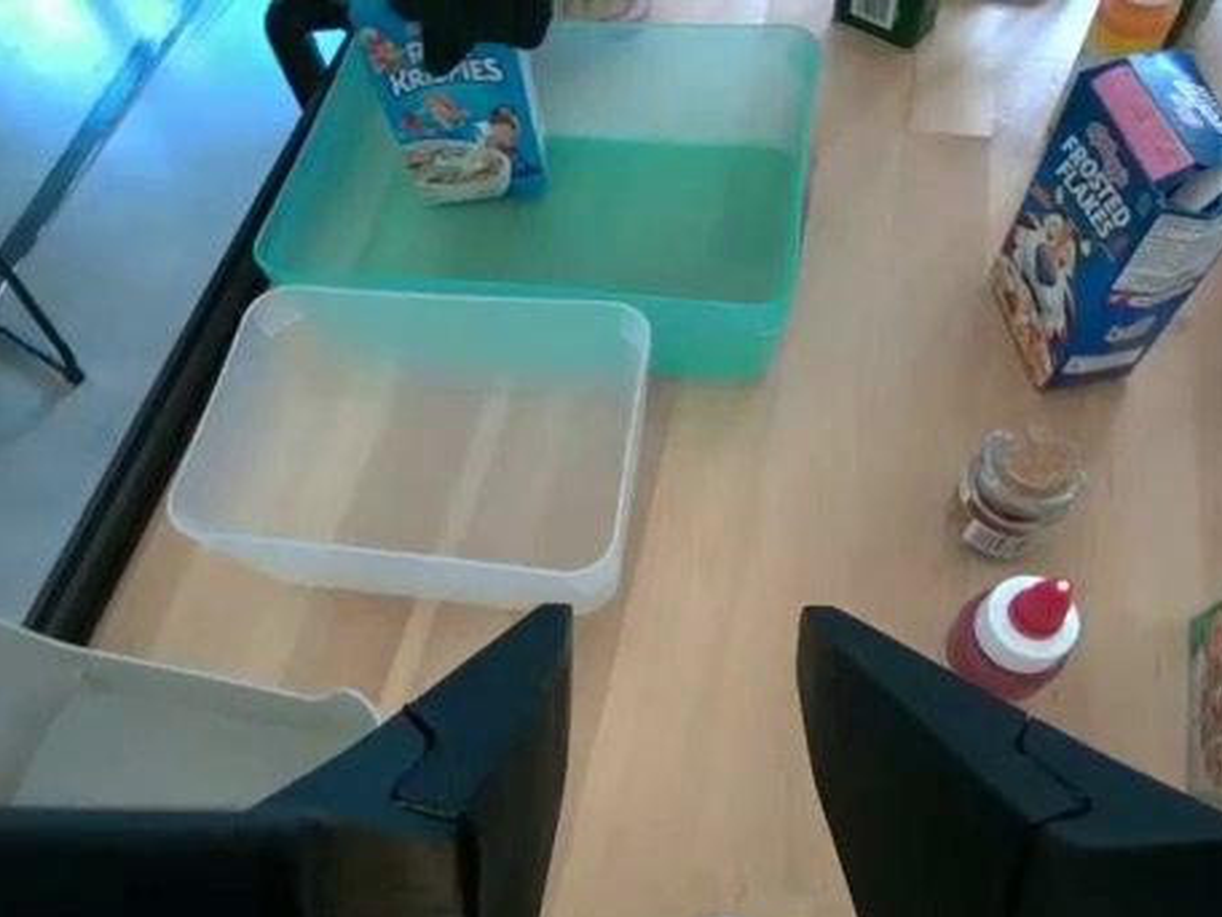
the spot where the small bottle at (1014, 631) is: what camera-relative move (left/right, up/down, forward/back) gets the spice jar at (1019, 483) there? Use inches.
1.3 left, then 1.8 down, then 2.5 back

Is the spice jar narrow enough for the fingers, given they open to 3 inches?
yes

